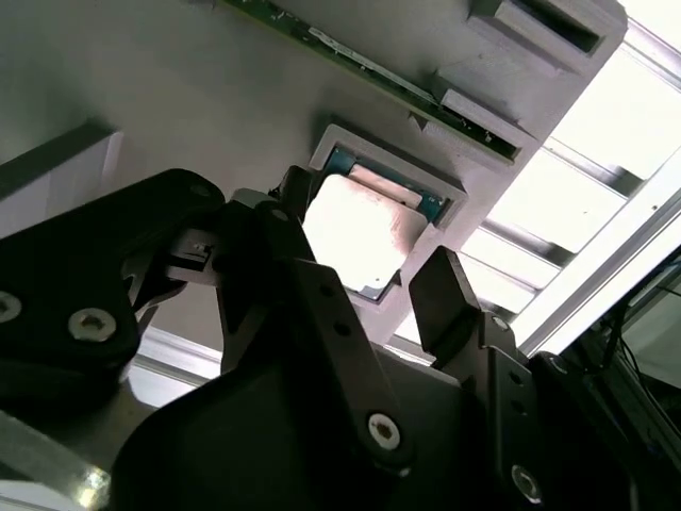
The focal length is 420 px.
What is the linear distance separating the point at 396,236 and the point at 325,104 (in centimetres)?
5.5

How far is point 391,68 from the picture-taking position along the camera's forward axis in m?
0.143

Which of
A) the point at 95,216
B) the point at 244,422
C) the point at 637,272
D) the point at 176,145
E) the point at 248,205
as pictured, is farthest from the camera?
the point at 637,272

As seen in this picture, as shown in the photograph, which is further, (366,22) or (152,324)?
(152,324)

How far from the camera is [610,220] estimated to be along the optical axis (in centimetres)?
18.0

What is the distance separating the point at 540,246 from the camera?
189 mm

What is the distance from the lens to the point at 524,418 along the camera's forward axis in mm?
83

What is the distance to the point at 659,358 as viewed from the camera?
1172mm

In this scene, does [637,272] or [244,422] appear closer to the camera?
[244,422]

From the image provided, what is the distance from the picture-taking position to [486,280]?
0.199 m

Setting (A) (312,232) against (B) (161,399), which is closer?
(A) (312,232)

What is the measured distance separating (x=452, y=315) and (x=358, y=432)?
0.075m

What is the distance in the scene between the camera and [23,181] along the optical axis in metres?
0.116

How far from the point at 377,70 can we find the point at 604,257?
0.447 ft

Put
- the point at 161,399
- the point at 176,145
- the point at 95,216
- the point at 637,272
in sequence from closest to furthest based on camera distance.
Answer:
the point at 95,216 < the point at 176,145 < the point at 637,272 < the point at 161,399

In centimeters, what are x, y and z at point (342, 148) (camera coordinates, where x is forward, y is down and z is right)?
(14.8, -3.6, 0.1)

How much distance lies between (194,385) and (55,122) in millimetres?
153

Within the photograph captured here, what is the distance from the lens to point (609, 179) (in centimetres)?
17.1

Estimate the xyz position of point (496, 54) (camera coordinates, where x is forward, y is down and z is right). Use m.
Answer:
(0.140, -0.066, 0.053)

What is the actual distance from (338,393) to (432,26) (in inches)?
4.81

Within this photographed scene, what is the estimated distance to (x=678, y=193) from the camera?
17.2cm

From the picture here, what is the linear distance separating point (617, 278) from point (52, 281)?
217 mm

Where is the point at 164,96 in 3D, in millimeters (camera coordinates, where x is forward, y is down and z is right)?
(150, -56, -63)
